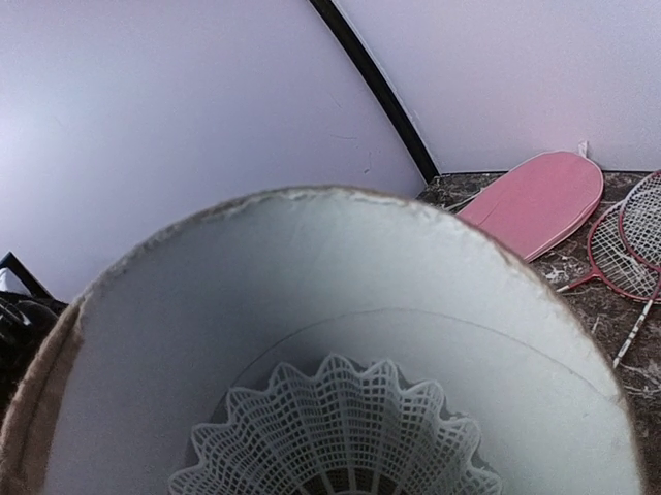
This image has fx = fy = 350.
What depth does the camera see pixel 489,57 at? Measure in cm. A rough figure will do. Reply in plain English.
That's 52 cm.
Estimate the distance between the camera and pixel 329,155. Measure in cm. A rough figure will do. Reply in plain English.
I'd say 73 cm.
Find the depth of pixel 425,76. Measure in cm. A rough figure will do. Reply in plain English.
That's 66 cm.
Check: pixel 120,83 nearer than 100 cm to camera?
yes
Camera-to-pixel 431,39 range? Measure in cm. A rough figure will do. Reply in plain English.
It's roughly 58 cm from the lens.
